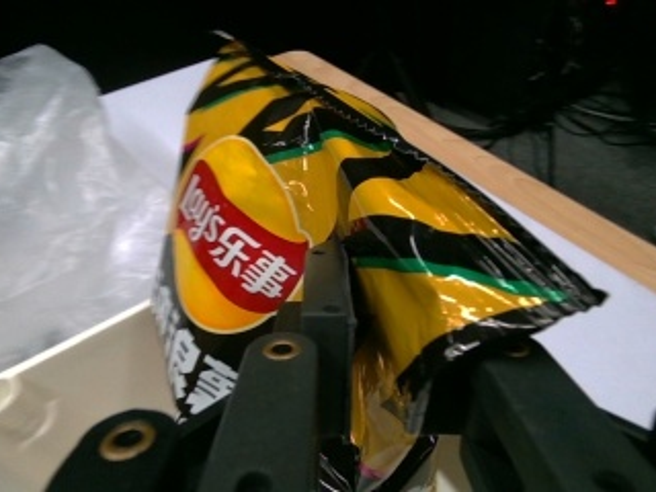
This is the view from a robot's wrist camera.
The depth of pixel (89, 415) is 218 mm.
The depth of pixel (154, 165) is 436 mm.
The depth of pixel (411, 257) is 77 mm.
